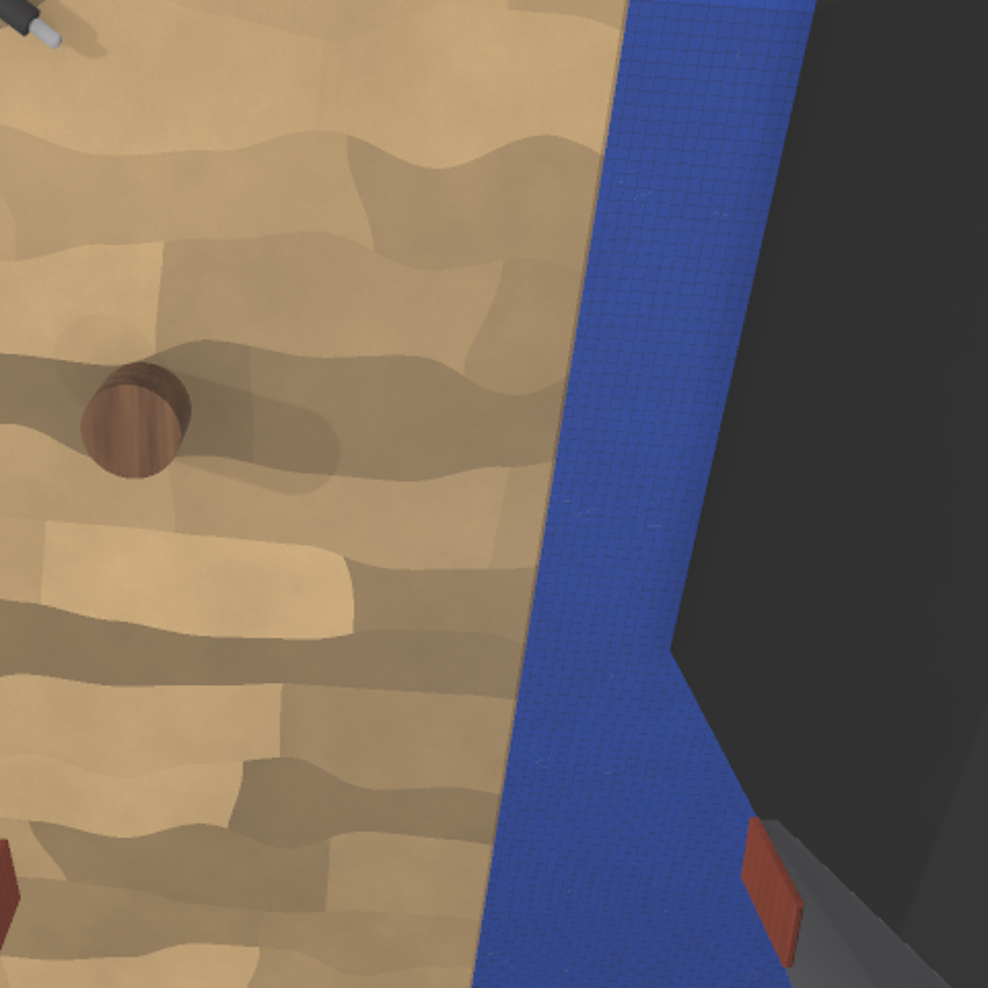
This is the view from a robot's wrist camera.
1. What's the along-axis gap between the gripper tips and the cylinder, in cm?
Roughly 25.8 centimeters.
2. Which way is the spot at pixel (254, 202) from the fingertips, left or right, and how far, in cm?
Left by 3.9 centimeters.
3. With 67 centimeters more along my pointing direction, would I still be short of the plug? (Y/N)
N.
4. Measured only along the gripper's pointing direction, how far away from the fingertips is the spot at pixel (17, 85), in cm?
Roughly 28.7 centimeters.
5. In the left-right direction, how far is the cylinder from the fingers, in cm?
Left by 8.4 centimeters.
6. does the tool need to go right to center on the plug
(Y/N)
N.
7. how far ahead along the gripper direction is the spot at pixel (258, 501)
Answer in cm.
Roughly 28.7 centimeters.
